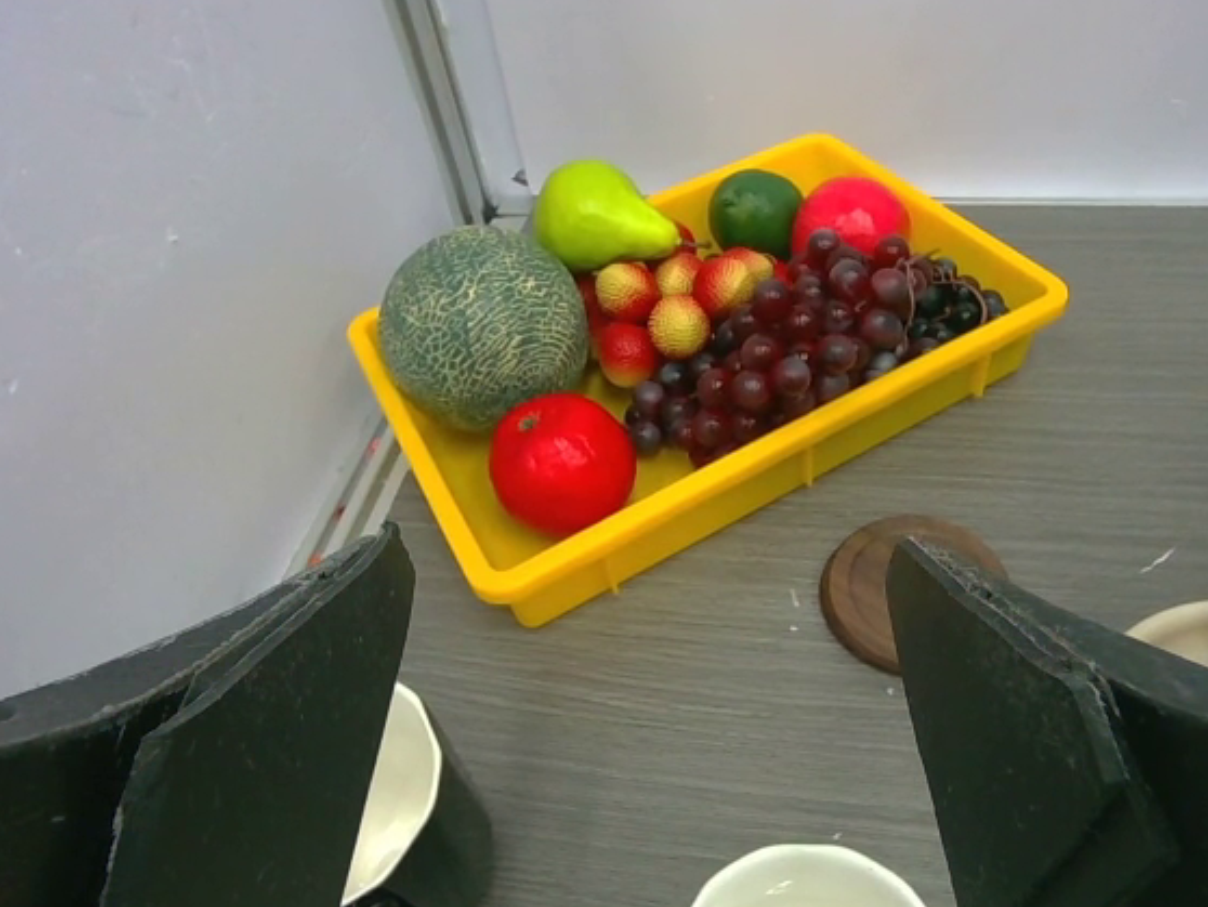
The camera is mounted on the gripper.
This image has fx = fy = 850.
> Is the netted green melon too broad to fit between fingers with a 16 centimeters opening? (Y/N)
N.
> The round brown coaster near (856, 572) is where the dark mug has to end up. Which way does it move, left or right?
right
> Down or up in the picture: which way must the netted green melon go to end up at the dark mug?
down
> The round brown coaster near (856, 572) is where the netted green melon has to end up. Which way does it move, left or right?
right
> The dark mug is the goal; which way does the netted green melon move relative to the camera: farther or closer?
closer
